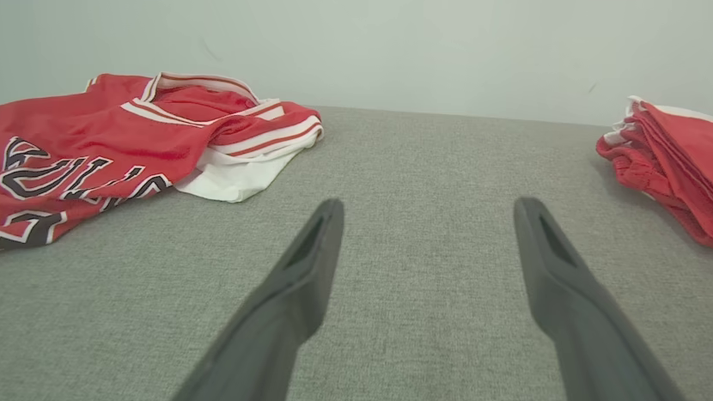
range delta the spot at (25, 31) minus the spot at (36, 141): 13.5 inches.
3D distance between the spot at (398, 209) and the spot at (21, 172): 10.7 inches.
the spot at (398, 209) depth: 12.0 inches.
the spot at (338, 62) camera range: 25.6 inches.
the spot at (21, 172) distance from lens: 13.0 inches.
the spot at (501, 287) observed depth: 9.5 inches.
depth to the spot at (240, 281): 10.3 inches.
the spot at (338, 62) distance from the spot at (36, 141): 15.6 inches.
